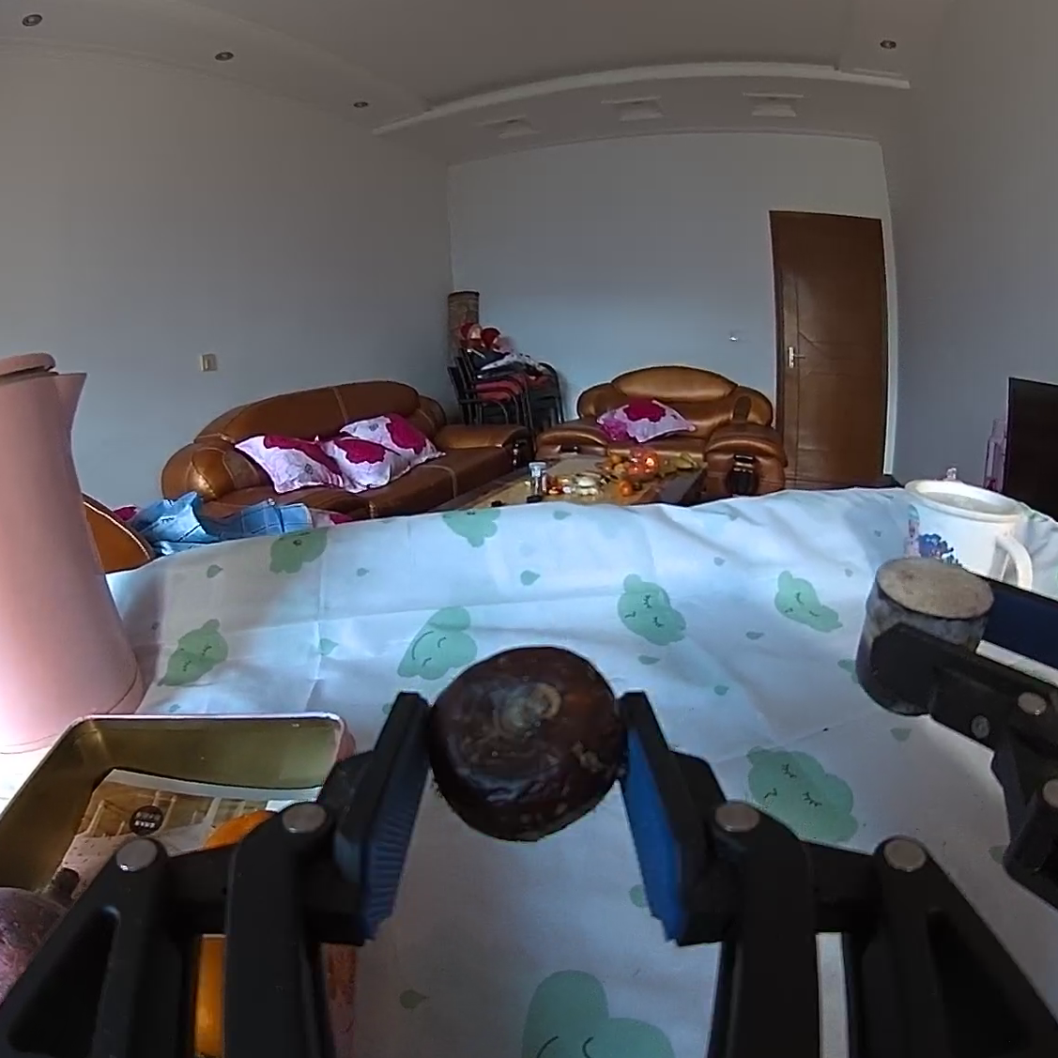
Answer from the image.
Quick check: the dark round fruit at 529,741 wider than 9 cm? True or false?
false

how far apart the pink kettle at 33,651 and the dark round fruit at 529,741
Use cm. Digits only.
30.3

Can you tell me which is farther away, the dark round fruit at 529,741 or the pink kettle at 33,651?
pink kettle

